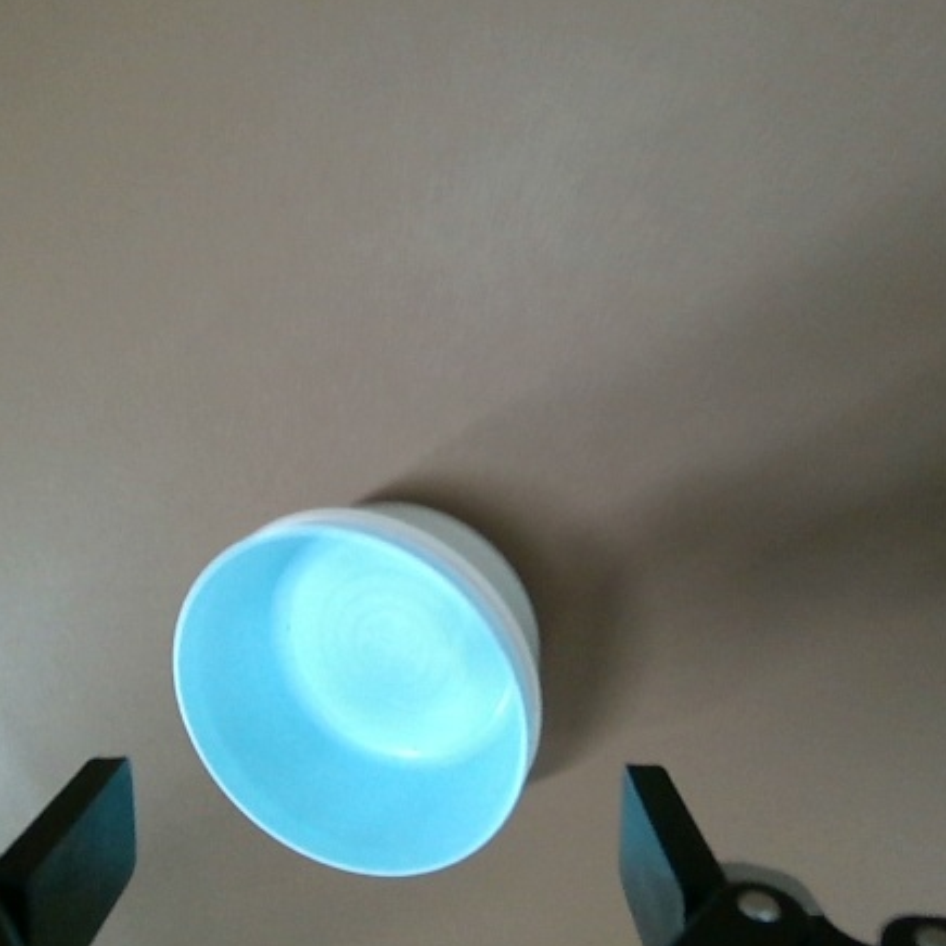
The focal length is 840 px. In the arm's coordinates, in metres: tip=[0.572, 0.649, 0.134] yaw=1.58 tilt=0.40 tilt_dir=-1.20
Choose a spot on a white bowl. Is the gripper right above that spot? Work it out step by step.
White bowl: pixel (504, 606)
Where the gripper would land: (550, 558)
Offset right in the image ≈ -0.004 m
Offset up in the image ≈ -0.001 m
Image right, in the arm's axes = (cos(yaw), sin(yaw)) = (cos(1.58), sin(1.58)) = (-0.009, 1.000)
Image up, in the arm's axes = (-sin(yaw), cos(yaw)) = (-1.000, -0.009)
Move = offset right × image right + offset up × image up = -0.004 × (-0.009, 1.000) + (-0.001) × (-1.000, -0.009) = (0.001, -0.004) m
New position = tip + move = (0.572, 0.649) + (0.001, -0.004) = (0.573, 0.645) m
Length of the move = √(0.001² + (-0.004)²) = 0.004 m
Lined up (within 0.02 m)? 0.004 < 0.02, so yes
